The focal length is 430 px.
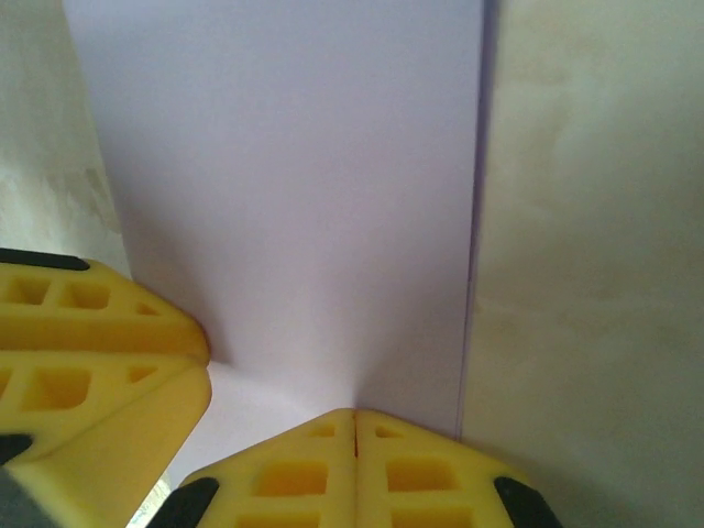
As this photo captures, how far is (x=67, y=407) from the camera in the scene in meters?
0.088

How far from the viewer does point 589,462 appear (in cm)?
6.5

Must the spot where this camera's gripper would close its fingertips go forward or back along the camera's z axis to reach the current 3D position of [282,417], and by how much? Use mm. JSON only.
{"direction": "forward", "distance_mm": 18}

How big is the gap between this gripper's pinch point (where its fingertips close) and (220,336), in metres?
0.046

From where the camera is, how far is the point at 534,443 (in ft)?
0.229

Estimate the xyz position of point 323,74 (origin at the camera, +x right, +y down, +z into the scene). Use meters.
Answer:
(-0.005, -0.033, 0.074)

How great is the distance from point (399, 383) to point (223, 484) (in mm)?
36

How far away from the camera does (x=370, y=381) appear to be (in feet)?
0.290

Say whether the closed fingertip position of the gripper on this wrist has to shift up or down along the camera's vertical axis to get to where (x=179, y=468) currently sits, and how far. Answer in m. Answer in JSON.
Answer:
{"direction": "down", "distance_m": 0.039}

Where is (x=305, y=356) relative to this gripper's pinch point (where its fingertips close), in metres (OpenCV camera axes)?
(-0.011, -0.015, 0.005)

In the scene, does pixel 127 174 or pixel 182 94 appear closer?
pixel 182 94

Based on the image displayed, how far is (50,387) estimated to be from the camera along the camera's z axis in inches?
3.35

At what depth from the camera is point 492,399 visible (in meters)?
0.072

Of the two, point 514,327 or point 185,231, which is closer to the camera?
point 514,327

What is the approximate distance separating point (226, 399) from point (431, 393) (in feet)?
0.227

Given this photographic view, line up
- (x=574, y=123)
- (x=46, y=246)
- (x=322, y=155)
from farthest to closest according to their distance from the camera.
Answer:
1. (x=46, y=246)
2. (x=322, y=155)
3. (x=574, y=123)

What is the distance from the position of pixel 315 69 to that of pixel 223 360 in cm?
8.0

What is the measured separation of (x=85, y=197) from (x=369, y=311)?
0.404ft

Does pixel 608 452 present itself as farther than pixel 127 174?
No

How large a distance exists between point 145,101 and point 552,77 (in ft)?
0.318

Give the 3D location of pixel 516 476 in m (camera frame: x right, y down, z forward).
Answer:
(0.025, 0.032, 0.067)

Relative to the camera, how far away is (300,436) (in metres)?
0.077

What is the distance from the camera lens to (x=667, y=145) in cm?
4.9

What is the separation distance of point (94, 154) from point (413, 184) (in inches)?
4.63

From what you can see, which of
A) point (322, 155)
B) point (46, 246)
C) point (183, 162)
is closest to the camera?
point (322, 155)

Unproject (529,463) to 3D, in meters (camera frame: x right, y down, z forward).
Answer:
(0.029, 0.032, 0.071)

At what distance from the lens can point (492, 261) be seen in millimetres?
66
